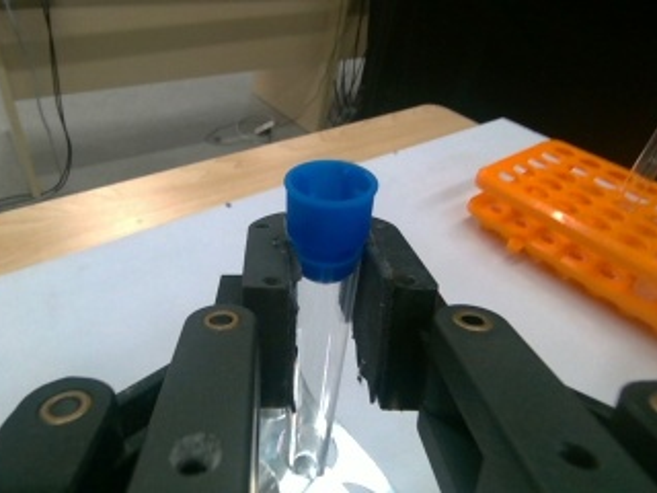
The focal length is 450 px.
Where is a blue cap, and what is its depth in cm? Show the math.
Location: (319, 241)
Edges: (331, 161), (331, 282)
Size in pixels = 282 − 161 = 121 px
True size ≈ 2.7 cm
Depth = focal length × true size / size in pixels = 450 × 2.7 / 121 = 10.0 cm
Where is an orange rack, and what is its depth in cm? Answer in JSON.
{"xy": [553, 204], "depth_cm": 31.9}
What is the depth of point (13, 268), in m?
0.321
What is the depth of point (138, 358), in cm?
24.7
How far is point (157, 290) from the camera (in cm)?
28.7
